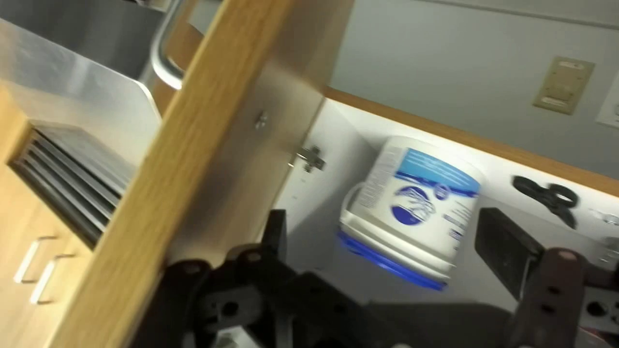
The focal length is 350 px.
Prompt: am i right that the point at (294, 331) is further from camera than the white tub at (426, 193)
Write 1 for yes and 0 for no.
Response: 0

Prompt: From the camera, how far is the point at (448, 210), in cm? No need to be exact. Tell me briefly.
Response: Along the camera's viewing axis, the point at (448, 210) is 51 cm out.

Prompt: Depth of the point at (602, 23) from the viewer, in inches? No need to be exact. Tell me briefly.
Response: Measured from the camera, the point at (602, 23) is 28 in away.

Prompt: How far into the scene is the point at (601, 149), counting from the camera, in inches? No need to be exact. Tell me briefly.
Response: From where the picture was taken, the point at (601, 149) is about 26 in away.

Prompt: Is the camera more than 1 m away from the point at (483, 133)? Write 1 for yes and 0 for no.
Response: 0

